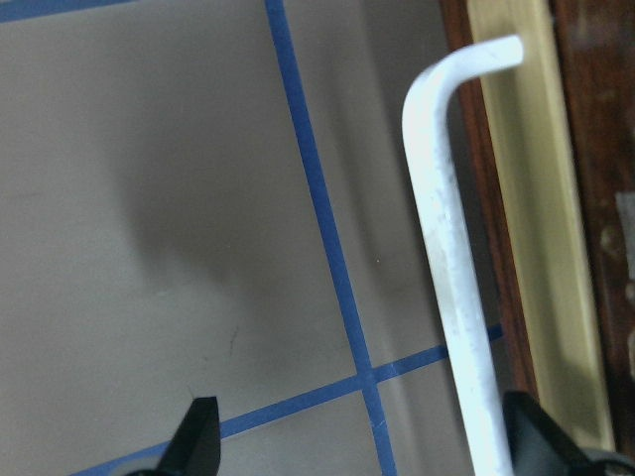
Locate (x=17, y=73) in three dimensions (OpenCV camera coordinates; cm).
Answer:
(-15.0, -8.1, 22.5)

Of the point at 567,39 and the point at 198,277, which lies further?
the point at 198,277

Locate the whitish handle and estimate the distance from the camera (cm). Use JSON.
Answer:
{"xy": [450, 278], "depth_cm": 14.2}

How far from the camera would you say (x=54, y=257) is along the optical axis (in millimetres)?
239

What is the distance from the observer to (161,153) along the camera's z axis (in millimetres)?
247

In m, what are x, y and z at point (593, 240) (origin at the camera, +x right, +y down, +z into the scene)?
(0.084, 0.001, 0.142)

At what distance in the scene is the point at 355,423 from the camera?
0.293 m

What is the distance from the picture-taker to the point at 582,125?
0.138 metres

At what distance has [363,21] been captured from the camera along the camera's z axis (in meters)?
0.267

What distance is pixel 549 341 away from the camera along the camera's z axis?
0.167m

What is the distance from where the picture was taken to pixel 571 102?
0.138 metres

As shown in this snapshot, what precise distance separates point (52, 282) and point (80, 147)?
72 millimetres

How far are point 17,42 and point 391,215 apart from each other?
21.7 cm

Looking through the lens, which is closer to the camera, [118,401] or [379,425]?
[118,401]

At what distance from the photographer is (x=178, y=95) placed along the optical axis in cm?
24.6

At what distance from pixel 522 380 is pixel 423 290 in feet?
0.356

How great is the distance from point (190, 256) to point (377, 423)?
6.31 inches

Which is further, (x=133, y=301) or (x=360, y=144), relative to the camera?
(x=360, y=144)
